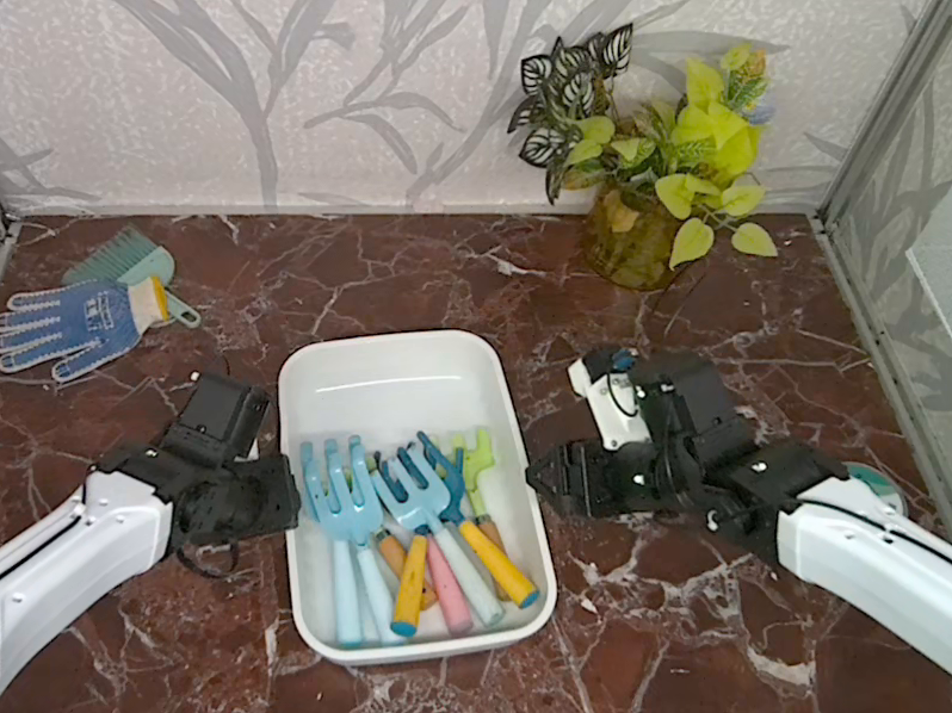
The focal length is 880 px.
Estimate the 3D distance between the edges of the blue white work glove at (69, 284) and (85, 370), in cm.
12.1
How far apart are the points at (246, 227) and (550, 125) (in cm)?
44.7
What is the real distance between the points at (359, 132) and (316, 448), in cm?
44.5
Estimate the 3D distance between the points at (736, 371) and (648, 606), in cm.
32.7
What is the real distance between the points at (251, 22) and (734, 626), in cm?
84.4
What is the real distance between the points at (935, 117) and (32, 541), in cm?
109.3
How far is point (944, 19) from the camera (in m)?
1.002
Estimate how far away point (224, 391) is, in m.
0.698
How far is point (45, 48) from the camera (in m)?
1.066
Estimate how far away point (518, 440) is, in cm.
92.4
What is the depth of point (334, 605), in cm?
86.9
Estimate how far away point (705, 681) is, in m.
0.840
